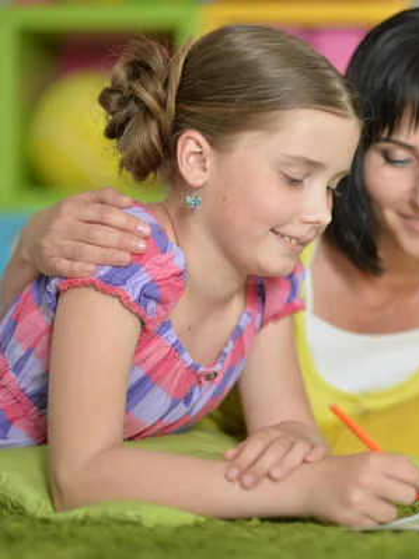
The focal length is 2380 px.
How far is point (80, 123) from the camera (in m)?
3.80
